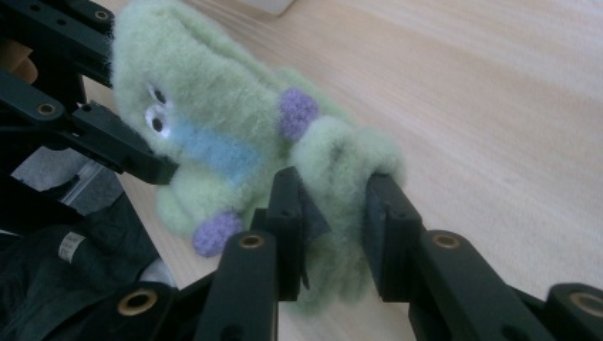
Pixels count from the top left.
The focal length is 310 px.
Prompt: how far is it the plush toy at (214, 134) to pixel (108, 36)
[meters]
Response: 0.096

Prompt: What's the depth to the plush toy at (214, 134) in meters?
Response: 0.089

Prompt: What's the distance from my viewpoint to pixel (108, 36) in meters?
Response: 0.140

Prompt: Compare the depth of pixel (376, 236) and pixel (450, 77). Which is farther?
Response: pixel (450, 77)

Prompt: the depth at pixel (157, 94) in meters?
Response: 0.085

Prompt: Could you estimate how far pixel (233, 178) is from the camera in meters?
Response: 0.091

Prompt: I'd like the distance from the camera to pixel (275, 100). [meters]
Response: 0.089

